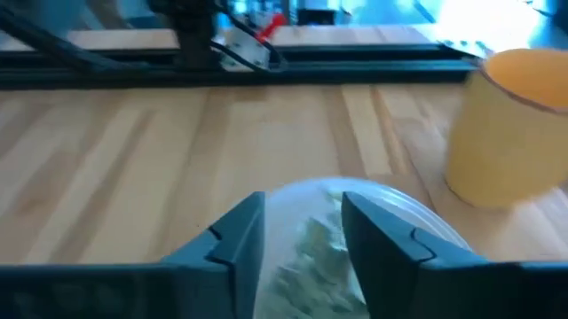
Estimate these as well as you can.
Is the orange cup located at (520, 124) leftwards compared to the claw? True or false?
false
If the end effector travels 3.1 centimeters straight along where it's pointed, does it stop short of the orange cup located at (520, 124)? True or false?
true
